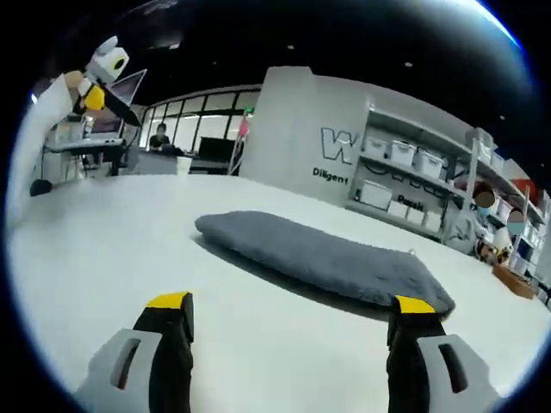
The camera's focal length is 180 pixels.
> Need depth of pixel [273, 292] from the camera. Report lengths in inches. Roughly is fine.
7
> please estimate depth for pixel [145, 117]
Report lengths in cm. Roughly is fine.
454
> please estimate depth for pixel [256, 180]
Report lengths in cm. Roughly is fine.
279
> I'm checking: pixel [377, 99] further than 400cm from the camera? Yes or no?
no
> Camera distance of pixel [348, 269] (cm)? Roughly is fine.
21
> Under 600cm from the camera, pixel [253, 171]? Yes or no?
yes
